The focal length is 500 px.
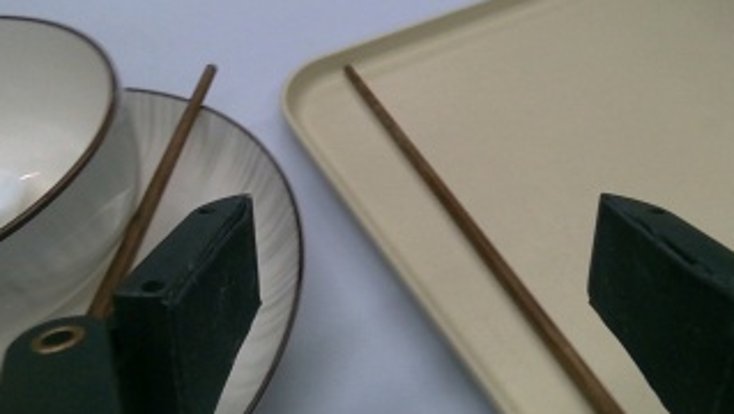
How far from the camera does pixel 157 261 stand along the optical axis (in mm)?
75

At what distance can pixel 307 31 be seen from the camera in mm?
290

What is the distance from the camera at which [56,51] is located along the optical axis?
171 millimetres

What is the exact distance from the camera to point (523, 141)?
23.4 cm

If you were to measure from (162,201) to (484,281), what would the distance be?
13.1 centimetres

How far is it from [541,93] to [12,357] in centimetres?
24.8

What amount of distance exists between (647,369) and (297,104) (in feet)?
0.64

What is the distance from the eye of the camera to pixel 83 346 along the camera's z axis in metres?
0.06

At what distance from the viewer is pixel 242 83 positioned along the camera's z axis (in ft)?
0.85

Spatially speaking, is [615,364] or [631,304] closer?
[631,304]

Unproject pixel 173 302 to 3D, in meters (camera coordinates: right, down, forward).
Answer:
(-0.026, 0.013, 0.067)

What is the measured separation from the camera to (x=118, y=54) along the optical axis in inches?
10.83

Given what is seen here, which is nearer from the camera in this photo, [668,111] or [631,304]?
[631,304]

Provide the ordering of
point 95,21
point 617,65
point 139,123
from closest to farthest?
point 139,123 < point 617,65 < point 95,21

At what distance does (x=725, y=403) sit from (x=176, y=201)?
7.40 inches

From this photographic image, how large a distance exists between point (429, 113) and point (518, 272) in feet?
0.31

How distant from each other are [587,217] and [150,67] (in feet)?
0.76

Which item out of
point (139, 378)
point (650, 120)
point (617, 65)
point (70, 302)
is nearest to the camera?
point (139, 378)

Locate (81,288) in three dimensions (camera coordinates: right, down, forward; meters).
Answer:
(-0.086, 0.025, 0.152)

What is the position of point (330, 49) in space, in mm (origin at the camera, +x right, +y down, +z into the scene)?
(-21, -89, 280)

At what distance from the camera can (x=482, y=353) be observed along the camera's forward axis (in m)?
0.17

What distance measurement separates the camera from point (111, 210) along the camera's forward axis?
146 millimetres

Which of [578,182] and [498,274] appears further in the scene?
[578,182]
